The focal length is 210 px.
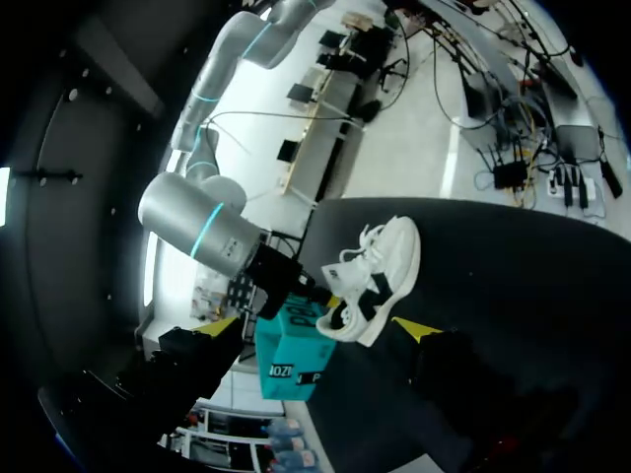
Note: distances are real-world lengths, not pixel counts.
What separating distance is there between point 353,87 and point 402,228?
4.12 meters

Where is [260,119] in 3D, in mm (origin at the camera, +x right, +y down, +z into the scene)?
(-878, -1939, 2815)

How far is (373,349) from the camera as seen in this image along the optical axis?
0.39m

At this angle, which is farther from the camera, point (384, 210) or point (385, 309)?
point (384, 210)

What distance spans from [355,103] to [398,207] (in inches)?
146.75

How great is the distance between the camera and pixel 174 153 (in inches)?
87.21

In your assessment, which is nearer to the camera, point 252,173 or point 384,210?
point 384,210

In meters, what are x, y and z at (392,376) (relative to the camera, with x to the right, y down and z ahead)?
(0.144, 0.254, 0.313)

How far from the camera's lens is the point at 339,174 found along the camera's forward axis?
304.5 centimetres

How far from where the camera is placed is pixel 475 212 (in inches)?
10.25

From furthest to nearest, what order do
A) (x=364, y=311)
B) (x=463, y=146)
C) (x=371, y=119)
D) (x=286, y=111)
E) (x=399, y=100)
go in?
(x=286, y=111), (x=371, y=119), (x=399, y=100), (x=463, y=146), (x=364, y=311)

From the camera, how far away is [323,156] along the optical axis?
328.8cm

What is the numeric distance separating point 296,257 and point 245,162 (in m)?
1.72

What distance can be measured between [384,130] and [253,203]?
212.0cm

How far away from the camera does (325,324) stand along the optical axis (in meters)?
0.40

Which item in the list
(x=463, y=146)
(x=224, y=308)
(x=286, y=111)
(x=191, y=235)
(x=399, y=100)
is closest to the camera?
(x=191, y=235)

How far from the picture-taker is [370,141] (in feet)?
7.78

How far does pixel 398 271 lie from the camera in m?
0.34

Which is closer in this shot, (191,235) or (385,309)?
(191,235)

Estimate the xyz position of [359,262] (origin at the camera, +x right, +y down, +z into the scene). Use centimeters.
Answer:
(7.7, 3.7, 36.3)

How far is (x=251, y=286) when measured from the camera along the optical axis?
2.95m

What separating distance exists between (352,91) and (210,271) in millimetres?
4122

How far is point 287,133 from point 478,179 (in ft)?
9.44
